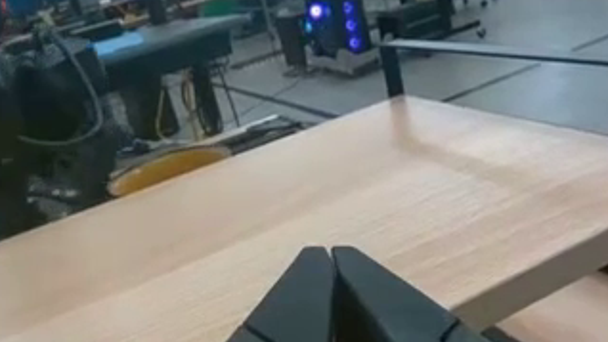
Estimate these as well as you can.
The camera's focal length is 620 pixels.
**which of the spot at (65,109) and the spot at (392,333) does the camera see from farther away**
The spot at (65,109).

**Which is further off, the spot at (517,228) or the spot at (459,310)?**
The spot at (517,228).

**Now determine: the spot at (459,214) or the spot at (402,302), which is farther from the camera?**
The spot at (459,214).

